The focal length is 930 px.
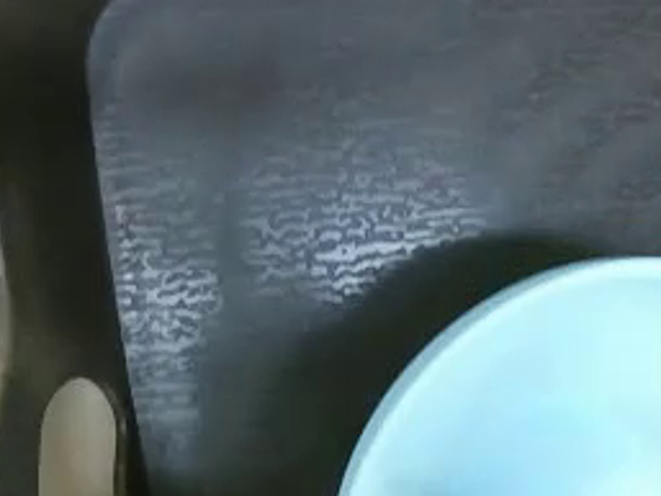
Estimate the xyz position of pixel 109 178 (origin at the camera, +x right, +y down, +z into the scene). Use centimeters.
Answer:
(-4.7, -1.5, 19.5)

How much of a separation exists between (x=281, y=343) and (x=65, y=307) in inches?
1.86

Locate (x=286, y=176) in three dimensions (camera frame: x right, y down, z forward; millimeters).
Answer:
(-9, -16, 200)

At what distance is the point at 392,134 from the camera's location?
0.202 metres

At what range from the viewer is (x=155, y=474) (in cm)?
19.9

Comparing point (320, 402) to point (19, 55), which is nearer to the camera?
point (19, 55)

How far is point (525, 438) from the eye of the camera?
172mm

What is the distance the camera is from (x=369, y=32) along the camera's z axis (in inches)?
7.91

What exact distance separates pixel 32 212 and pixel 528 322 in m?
0.096

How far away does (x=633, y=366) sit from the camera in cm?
16.9

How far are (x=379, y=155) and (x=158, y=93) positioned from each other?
1.94 inches

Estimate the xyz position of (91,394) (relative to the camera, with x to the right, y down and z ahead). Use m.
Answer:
(-0.052, 0.031, 0.198)

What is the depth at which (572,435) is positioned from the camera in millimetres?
174

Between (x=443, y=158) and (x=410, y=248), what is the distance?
2.1 cm

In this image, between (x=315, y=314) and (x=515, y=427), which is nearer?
(x=515, y=427)

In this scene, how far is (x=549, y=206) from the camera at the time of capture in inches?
8.16

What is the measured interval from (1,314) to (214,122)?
61 millimetres

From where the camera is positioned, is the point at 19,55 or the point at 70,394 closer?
the point at 19,55

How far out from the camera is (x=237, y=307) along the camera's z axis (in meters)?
0.199

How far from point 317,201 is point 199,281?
0.030 metres

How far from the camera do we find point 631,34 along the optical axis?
0.208 meters
